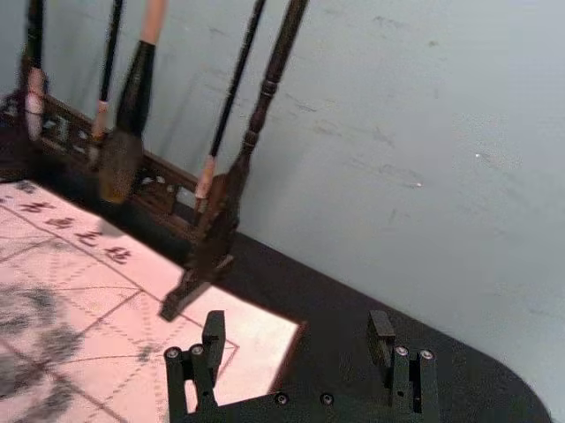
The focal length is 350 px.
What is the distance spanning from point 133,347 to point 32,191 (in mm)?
234

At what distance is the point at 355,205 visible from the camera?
40.0cm

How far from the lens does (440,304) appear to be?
1.326 ft

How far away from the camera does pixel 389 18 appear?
0.337m

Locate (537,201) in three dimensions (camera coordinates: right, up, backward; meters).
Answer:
(0.258, 0.010, -0.346)

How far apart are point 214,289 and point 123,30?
336 millimetres

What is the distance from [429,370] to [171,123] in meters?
0.406

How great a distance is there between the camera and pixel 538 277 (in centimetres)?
36.5

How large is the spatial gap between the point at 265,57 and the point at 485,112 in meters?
0.234

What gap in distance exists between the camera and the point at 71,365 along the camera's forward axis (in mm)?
233

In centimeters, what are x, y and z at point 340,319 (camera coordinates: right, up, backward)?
(6.4, -11.4, -36.8)

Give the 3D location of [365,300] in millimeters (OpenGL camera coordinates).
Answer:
(100, -106, -411)

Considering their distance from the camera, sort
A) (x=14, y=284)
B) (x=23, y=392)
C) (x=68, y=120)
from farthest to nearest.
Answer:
(x=68, y=120), (x=14, y=284), (x=23, y=392)

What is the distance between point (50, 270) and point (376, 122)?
0.339 meters

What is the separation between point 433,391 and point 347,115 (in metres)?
0.306

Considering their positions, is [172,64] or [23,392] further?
[172,64]

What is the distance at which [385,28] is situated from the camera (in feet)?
1.119

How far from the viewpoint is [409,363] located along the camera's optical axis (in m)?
0.133

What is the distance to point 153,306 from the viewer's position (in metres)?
0.300

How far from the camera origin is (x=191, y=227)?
32.0cm

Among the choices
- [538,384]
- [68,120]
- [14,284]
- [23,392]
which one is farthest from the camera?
[538,384]

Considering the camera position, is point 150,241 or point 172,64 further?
point 172,64

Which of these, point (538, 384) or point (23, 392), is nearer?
point (23, 392)
